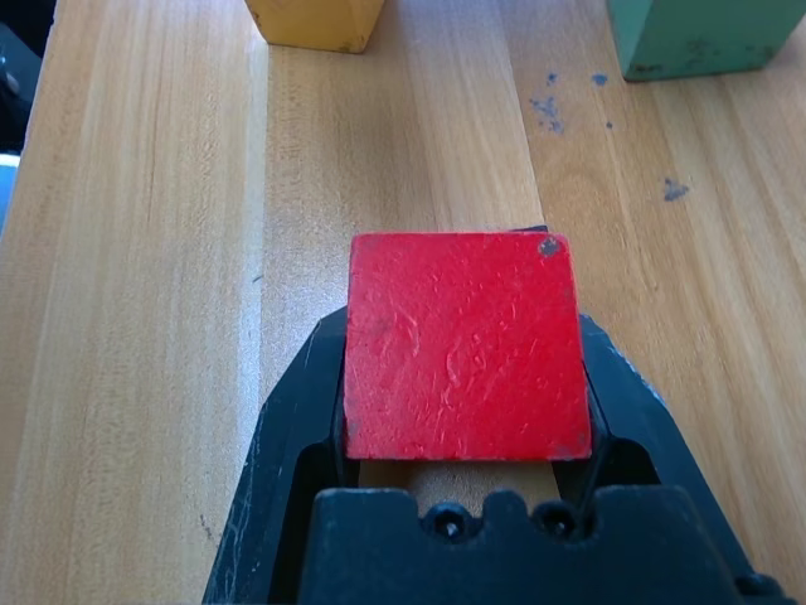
will need to grip the red block at (462,358), how wide is it
(A) 1.7 inches
(B) 1.1 inches

(A) 1.7 inches

Find the distance between the green block at (668,38) and the camera.
(A) 23.8 inches
(B) 11.3 inches
(C) 5.4 inches

(C) 5.4 inches

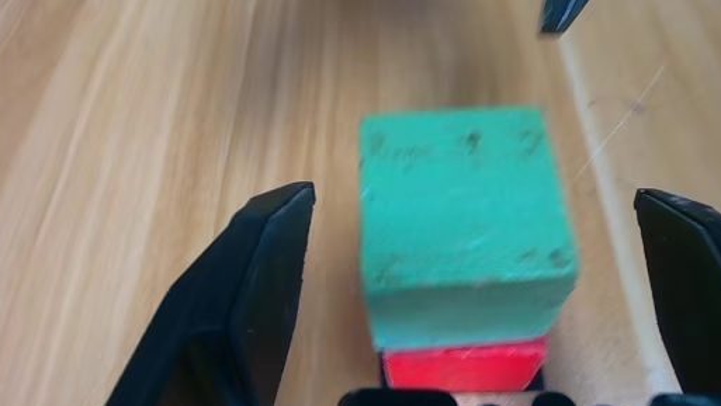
will need to grip the green block at (468,249), how wide is it
(A) 5.5 inches
(B) 0.9 inches
(C) 3.0 inches
(D) 1.6 inches

(D) 1.6 inches

Find the distance between the green block at (468,249) and the camera.
(A) 2.9 inches
(B) 4.3 inches

(B) 4.3 inches

